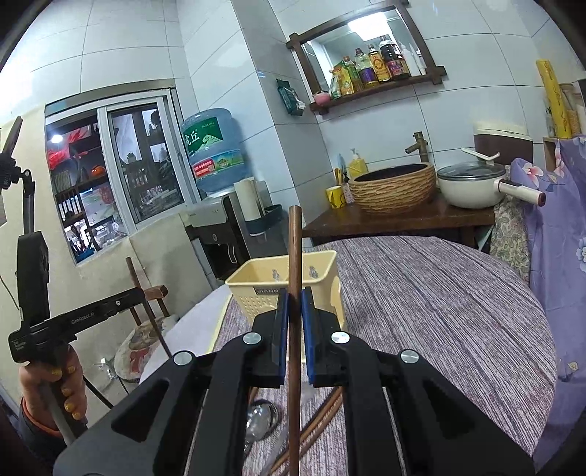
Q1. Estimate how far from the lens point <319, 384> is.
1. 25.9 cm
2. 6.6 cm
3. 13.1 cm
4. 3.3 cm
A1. 2. 6.6 cm

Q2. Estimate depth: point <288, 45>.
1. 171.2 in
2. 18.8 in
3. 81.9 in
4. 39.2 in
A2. 4. 39.2 in

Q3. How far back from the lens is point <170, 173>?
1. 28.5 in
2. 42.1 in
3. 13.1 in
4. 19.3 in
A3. 2. 42.1 in

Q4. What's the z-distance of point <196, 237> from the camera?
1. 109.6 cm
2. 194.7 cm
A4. 1. 109.6 cm

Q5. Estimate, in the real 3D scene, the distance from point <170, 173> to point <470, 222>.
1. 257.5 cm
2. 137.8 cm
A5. 2. 137.8 cm

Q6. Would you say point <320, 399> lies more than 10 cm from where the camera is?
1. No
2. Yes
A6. 2. Yes

